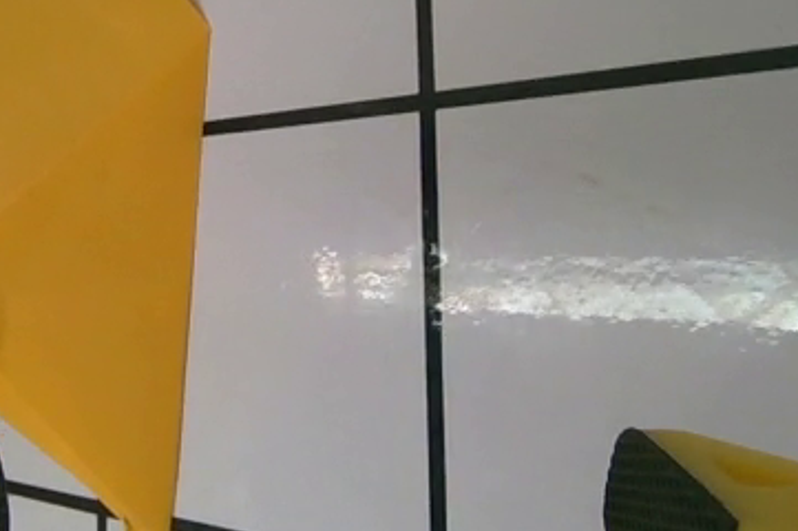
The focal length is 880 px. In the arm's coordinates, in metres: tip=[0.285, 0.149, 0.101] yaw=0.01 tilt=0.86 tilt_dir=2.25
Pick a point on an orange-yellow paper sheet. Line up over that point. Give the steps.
Orange-yellow paper sheet: pixel (1, 40)
Going straight down, the gripper lands at: (583, 404)
Offset right in the picture: about -0.137 m
Offset up in the picture: about 0.090 m
Picture right, in the arm's axes = (cos(yaw), sin(yaw)) = (cos(0.01), sin(0.01)) = (1.000, 0.010)
Picture up, in the arm's axes = (-sin(yaw), cos(yaw)) = (-0.010, 1.000)
Move = offset right * picture right + offset up * picture up = -0.137 * (1.000, 0.010) + 0.090 * (-0.010, 1.000) = (-0.138, 0.089) m
New position = tip + move = (0.285, 0.149) + (-0.138, 0.089) = (0.147, 0.238) m
Distance to move = sqrt((-0.138)^2 + 0.089^2) = 0.164 m
Lined up to begin with (within 0.02 m)? 0.164 >= 0.02, so no
